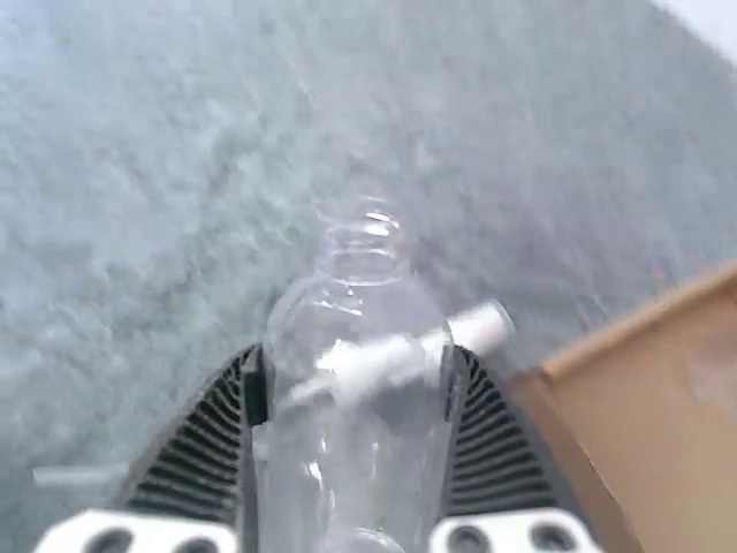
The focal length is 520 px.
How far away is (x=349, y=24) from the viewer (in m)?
0.34

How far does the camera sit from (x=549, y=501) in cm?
8.4

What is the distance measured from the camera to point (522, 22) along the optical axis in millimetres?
373

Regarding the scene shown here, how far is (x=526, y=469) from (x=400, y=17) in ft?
1.10

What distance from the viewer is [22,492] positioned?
209 mm

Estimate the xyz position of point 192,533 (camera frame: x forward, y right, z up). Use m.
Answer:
(0.075, -0.027, -0.037)

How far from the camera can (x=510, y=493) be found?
8.6 cm

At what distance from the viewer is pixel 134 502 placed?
0.08 m

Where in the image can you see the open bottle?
(344,288)

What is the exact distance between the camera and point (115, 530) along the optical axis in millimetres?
73

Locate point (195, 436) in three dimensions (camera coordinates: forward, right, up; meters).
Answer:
(0.098, -0.034, -0.030)

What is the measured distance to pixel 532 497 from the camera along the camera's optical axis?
0.09 metres
